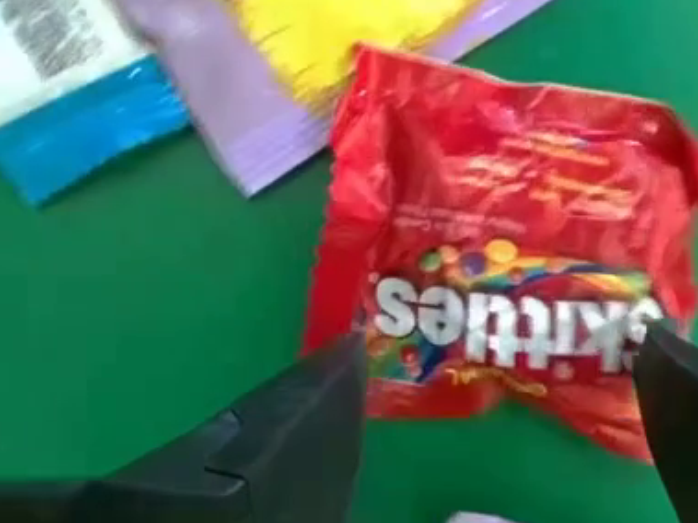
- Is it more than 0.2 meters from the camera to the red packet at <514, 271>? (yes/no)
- no
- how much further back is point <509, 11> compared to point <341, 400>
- about 0.03 meters
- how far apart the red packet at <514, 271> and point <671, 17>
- about 0.07 meters
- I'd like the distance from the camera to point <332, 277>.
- about 0.11 meters
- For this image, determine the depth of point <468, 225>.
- about 0.11 meters
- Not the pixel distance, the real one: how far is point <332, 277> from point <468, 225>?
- about 0.03 meters
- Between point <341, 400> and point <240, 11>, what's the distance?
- about 0.07 meters
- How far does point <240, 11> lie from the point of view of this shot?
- about 0.11 meters
